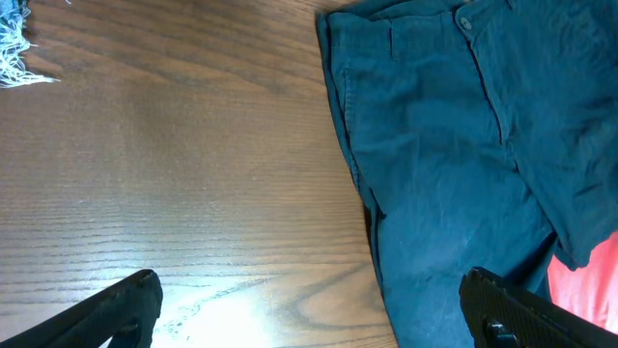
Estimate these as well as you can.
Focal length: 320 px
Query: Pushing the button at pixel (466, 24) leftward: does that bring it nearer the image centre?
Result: yes
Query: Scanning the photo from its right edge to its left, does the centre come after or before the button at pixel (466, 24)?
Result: after
